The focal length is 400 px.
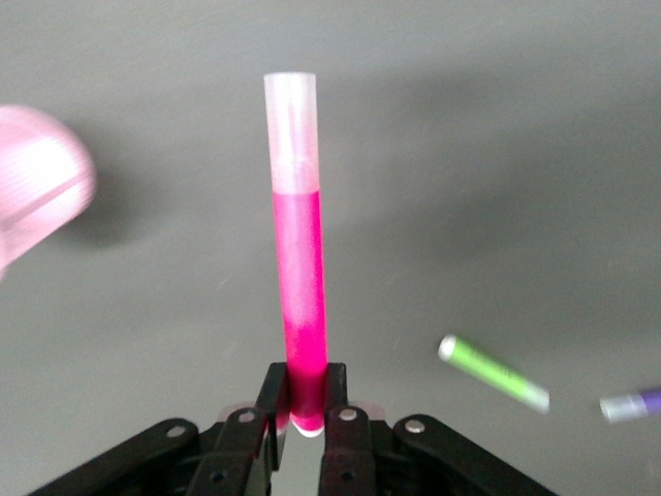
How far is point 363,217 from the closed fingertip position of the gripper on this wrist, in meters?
0.162

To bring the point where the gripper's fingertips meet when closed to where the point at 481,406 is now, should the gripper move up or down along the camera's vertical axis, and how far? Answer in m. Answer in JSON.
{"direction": "down", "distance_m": 0.093}

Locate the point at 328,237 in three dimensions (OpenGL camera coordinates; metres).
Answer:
(-0.004, 0.012, -0.304)

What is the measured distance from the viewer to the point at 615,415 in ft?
1.344

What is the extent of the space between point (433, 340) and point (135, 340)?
0.263m

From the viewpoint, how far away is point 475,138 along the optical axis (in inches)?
10.60

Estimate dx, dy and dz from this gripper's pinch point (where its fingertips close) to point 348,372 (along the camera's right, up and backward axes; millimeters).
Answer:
(24, -50, -210)

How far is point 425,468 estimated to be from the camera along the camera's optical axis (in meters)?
0.102

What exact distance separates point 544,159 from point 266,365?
283 mm

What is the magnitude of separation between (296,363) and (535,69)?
233 millimetres

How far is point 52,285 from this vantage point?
32.2 cm

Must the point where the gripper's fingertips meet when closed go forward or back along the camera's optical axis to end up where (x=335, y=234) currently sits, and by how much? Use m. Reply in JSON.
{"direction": "forward", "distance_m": 0.138}

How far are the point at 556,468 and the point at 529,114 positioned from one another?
16.04 inches

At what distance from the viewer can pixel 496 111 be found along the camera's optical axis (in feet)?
0.854

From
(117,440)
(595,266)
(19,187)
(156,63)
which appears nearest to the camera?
(19,187)

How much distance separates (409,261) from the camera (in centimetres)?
31.5

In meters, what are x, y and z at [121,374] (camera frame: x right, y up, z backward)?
(-0.199, -0.114, -0.372)

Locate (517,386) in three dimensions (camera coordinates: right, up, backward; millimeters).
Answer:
(171, -125, -369)

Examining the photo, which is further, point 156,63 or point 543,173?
point 543,173

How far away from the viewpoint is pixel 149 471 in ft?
0.321

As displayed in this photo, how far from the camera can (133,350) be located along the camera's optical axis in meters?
0.357

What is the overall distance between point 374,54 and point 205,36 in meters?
0.102

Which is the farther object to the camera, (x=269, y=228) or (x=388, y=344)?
(x=388, y=344)

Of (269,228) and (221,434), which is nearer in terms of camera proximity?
(221,434)

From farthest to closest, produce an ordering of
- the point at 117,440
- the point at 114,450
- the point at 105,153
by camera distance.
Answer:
1. the point at 117,440
2. the point at 105,153
3. the point at 114,450

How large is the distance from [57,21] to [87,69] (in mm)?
27

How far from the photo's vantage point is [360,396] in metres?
0.389
